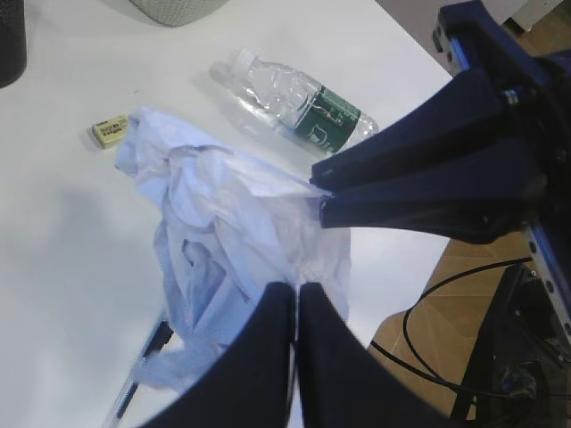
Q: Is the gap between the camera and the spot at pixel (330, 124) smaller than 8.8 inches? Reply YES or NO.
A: NO
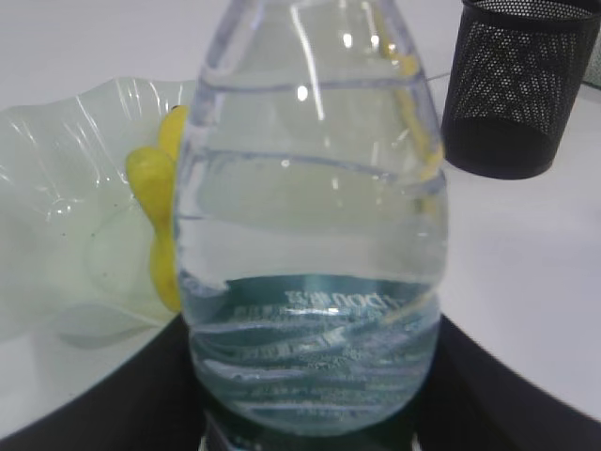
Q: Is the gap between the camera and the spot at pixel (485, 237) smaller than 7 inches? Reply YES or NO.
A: NO
